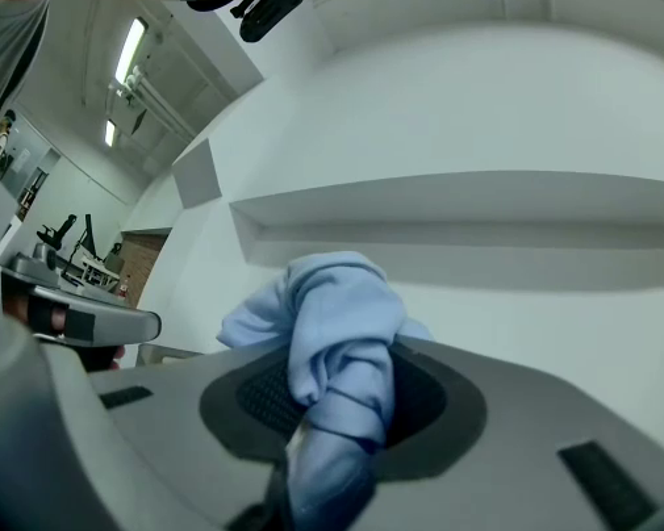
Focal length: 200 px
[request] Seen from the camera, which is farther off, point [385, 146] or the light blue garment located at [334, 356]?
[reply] point [385, 146]
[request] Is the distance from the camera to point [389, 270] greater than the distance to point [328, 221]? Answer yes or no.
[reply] No.
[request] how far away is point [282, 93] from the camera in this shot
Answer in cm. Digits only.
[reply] 69.6
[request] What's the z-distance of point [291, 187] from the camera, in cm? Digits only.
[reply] 45.3
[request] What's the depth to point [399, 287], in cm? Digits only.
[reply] 40.7
